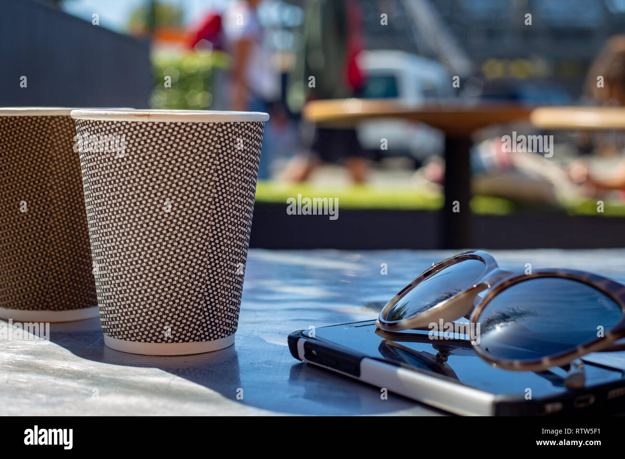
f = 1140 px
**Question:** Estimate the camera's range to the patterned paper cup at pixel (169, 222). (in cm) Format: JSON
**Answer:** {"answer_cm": 48}

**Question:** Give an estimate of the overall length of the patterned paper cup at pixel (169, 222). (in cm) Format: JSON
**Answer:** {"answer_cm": 10}

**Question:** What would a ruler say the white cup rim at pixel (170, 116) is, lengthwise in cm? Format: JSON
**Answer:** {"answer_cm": 8}

